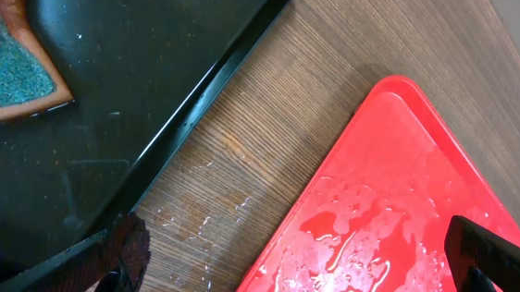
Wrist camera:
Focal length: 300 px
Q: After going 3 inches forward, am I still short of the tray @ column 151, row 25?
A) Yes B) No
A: A) Yes
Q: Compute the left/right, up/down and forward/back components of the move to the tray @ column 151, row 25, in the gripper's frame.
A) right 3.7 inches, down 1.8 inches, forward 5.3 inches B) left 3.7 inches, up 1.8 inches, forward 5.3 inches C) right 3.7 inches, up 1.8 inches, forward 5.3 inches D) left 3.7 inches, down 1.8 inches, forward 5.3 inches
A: B) left 3.7 inches, up 1.8 inches, forward 5.3 inches
